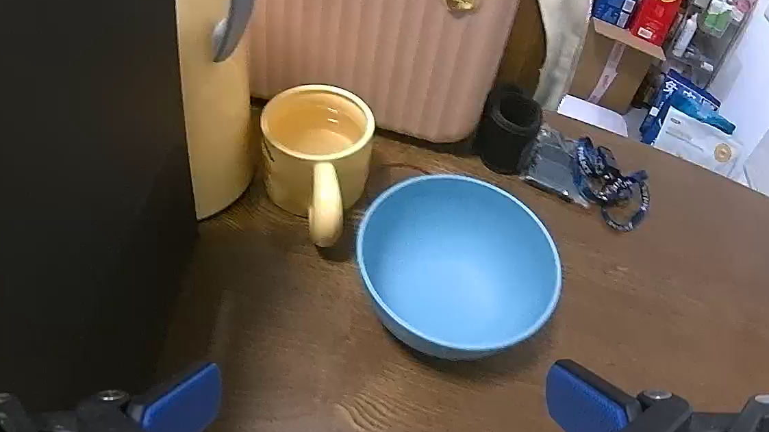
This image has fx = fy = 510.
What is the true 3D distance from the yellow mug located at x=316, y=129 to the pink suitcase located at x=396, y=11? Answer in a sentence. As the crow flies, the yellow mug located at x=316, y=129 to the pink suitcase located at x=396, y=11 is 13.2 cm.
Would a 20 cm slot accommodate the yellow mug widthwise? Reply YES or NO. YES
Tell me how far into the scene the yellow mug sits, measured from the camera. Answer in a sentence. The distance between the lens and the yellow mug is 47.2 cm.
